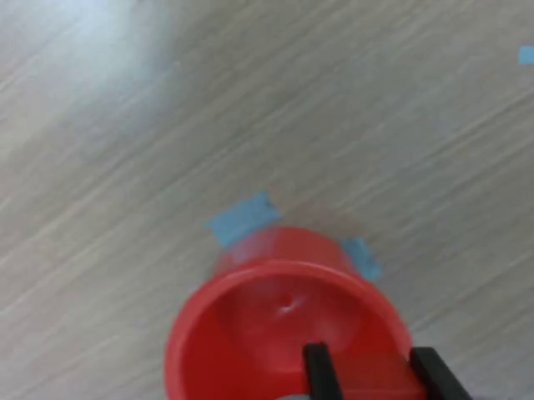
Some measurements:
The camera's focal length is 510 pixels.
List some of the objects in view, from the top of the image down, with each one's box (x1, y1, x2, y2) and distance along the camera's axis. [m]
1. blue tape piece: [518, 46, 534, 65], 0.234 m
2. blue tape piece: [206, 192, 280, 248], 0.255 m
3. blue tape piece: [341, 238, 382, 282], 0.260 m

